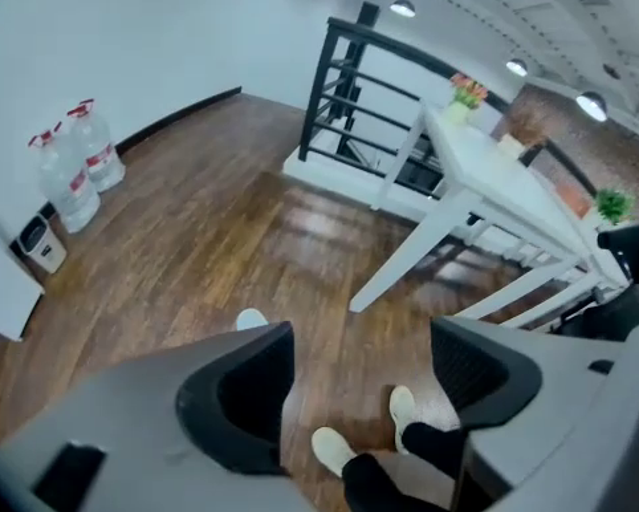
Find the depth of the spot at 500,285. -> Approximately 129.3 cm
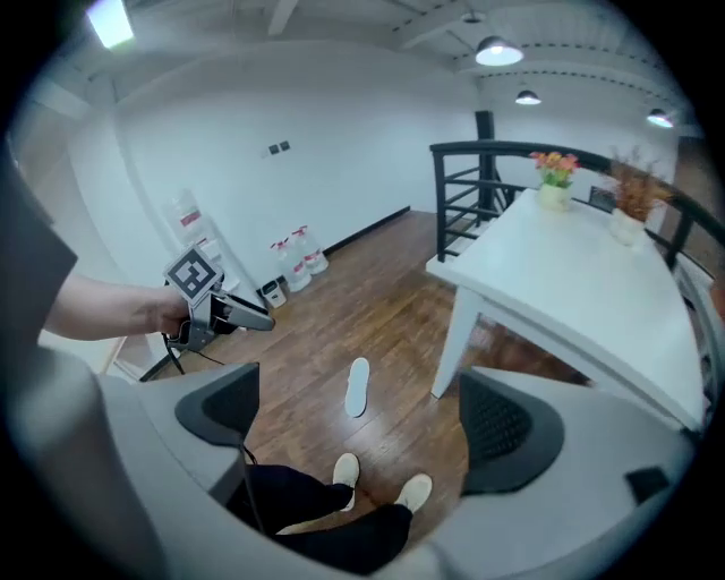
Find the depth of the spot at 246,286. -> Approximately 138.7 cm
